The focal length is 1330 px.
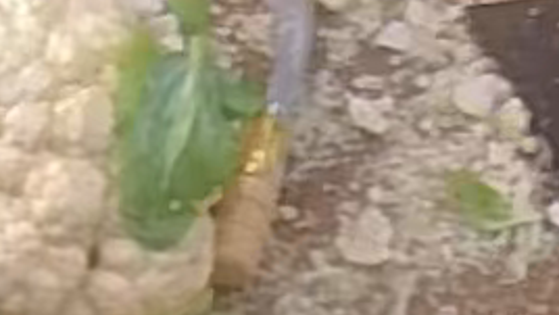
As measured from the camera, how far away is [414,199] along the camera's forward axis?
61.3 cm

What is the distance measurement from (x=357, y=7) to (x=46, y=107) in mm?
238

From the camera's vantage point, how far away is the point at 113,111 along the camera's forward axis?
19.40 inches

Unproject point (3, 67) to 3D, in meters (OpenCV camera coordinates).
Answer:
(-0.099, -0.032, 0.475)

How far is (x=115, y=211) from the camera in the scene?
0.49 meters

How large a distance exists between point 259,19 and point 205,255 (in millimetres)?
188

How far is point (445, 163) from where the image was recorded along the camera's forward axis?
2.048 ft

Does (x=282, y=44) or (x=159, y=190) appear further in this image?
(x=282, y=44)

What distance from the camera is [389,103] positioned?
0.64 meters

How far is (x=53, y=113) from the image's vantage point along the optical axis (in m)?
0.48

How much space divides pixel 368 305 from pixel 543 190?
0.10m

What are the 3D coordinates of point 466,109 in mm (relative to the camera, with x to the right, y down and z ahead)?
(88, -23, 641)

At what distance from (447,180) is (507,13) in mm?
109

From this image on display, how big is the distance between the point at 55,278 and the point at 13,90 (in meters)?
0.07

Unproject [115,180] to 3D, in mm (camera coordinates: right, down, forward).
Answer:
(-61, 8, 491)

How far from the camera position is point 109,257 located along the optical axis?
0.50 metres

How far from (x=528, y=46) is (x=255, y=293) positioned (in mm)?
195

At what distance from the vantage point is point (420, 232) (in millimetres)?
602

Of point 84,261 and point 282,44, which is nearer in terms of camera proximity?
point 84,261

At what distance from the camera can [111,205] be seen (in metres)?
0.49
